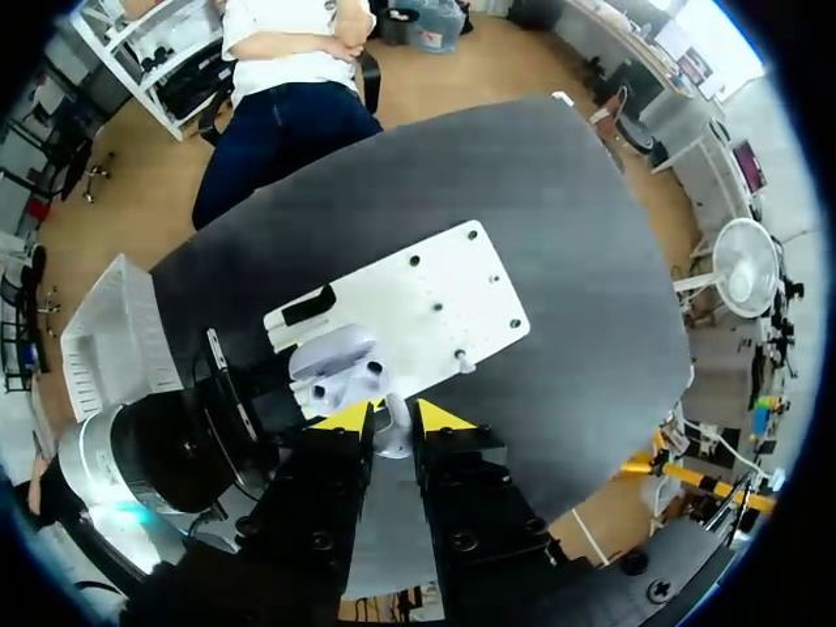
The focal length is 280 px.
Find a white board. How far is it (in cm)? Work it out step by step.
Pixel: (453, 271)
Edge pixels: (369, 265), (427, 387)
Apparent size = √((427 − 369)² + (387 − 265)²) = 135 px
True size ≈ 15.8 cm
Distance from the camera = focal length × true size / apparent size = 280 × 15.8 / 135 = 32.8 cm
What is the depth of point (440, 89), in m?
1.226
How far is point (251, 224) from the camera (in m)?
0.331
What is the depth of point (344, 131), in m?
0.600
